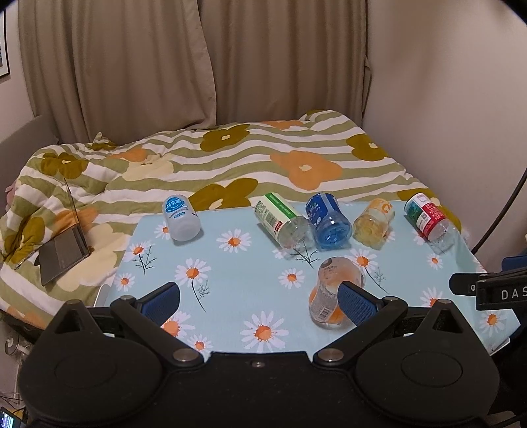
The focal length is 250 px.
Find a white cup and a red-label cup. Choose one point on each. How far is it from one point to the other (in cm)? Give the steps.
White cup: at (181, 219), depth ≈ 40.7 cm
Red-label cup: at (430, 221), depth ≈ 39.2 cm
Offset across the image ≈ 46.4 cm
Depth offset = 40.7 - 39.2 = 1.5 cm
Straight-line distance = √(offset across the image² + depth offset²) = √(46.4² + 1.5²) = 46.4 cm
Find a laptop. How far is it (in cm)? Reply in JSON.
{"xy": [64, 247], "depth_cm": 67.7}
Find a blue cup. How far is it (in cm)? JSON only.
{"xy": [328, 221], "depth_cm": 38.5}
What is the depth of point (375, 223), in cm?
38.5
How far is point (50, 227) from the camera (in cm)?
72.3
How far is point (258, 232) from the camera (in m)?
0.45
